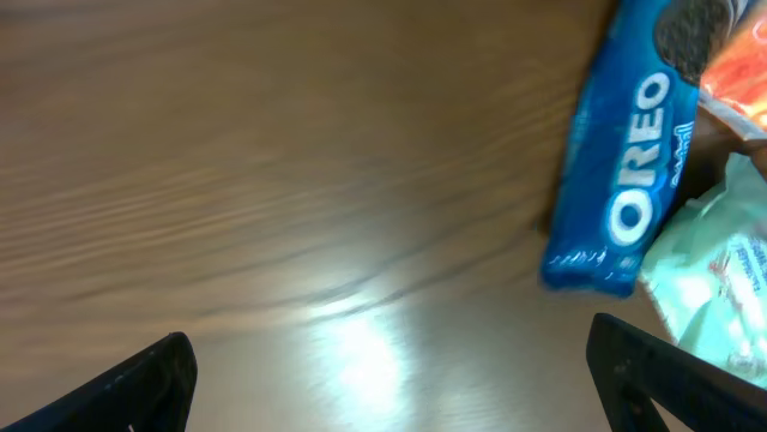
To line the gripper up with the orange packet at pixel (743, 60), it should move 0.163 metres to the right and 0.062 metres up.
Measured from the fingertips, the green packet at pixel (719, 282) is 0.198 metres away.
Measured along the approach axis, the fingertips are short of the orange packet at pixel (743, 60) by 0.117 metres.
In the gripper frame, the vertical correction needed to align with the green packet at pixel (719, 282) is 0.041 metres down.
